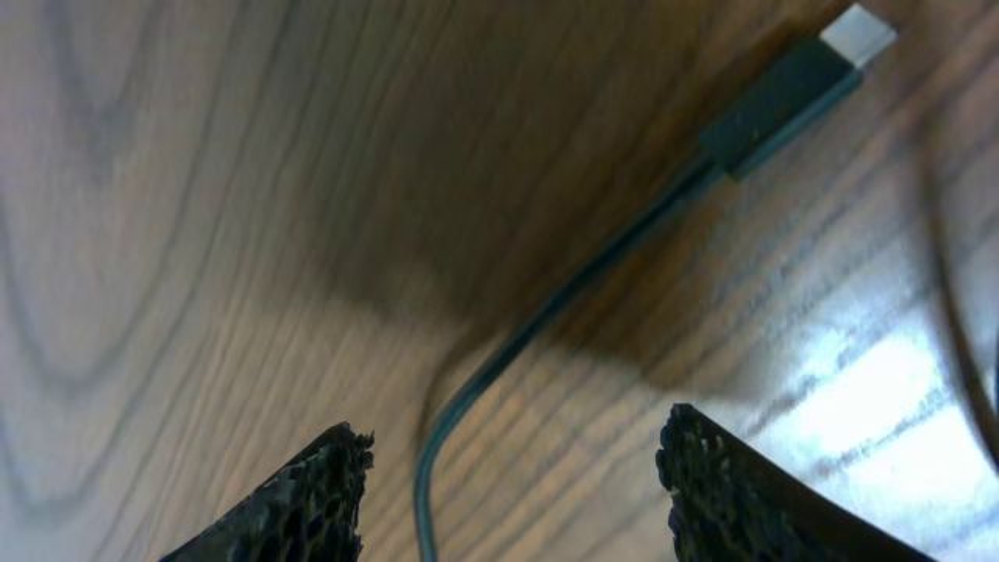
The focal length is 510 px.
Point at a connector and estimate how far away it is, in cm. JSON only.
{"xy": [814, 77], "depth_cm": 8.1}
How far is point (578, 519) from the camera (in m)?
0.128
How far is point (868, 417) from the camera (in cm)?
9.7
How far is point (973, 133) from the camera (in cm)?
7.9
